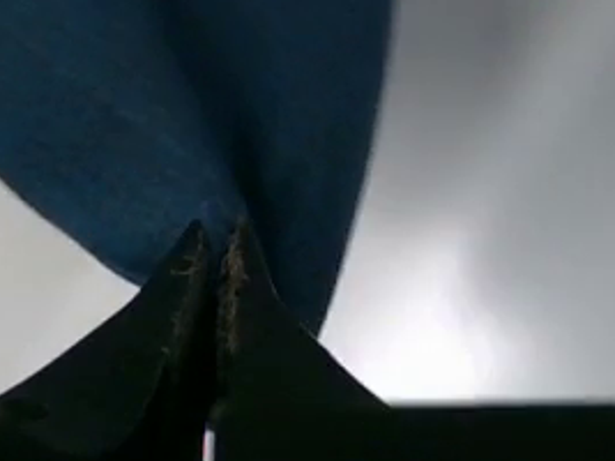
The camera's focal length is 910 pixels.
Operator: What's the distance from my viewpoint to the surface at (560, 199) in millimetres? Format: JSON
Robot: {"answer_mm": 422}
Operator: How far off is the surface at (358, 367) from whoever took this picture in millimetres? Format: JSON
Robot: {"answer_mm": 445}
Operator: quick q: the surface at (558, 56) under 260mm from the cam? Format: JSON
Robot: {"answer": false}
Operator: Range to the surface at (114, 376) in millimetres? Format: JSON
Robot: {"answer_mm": 86}
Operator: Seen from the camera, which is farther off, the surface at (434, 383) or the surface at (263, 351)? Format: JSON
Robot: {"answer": "surface at (434, 383)"}
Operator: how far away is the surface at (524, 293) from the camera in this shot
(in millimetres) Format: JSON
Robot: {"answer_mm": 426}
